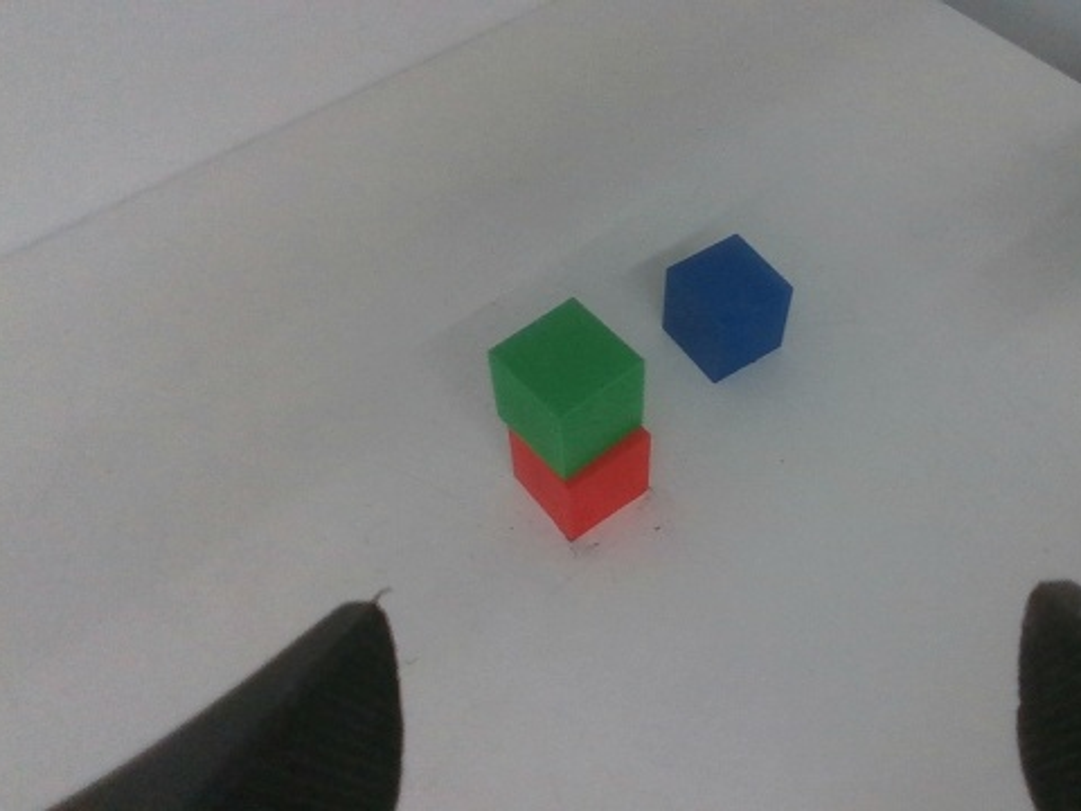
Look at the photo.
Pulling the blue cube near (728, 293) toward the side edge of the photo it's farthest from: left or right? Answer: Left.
Within the frame, could more equal-width items be lined up side by side to the right of the blue cube near (728, 293) than to its left? Answer: No.
